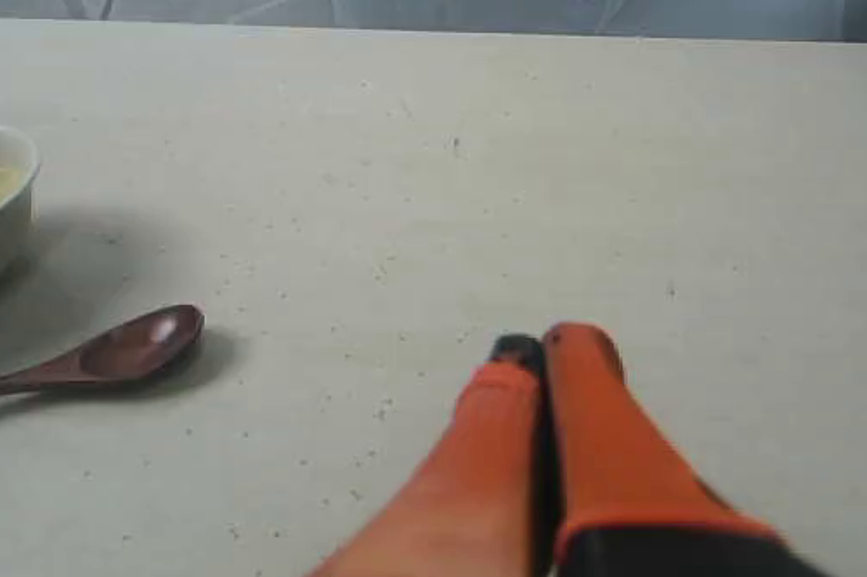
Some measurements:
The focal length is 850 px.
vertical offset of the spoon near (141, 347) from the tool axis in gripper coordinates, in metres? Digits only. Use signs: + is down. 0.127
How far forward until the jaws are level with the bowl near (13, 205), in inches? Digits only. 10.0
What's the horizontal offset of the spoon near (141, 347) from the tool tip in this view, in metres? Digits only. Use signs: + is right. -0.169
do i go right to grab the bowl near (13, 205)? no
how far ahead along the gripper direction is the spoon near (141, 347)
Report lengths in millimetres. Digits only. 221
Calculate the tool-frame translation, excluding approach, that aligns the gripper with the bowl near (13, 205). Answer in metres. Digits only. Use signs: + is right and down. [-0.230, 0.074]
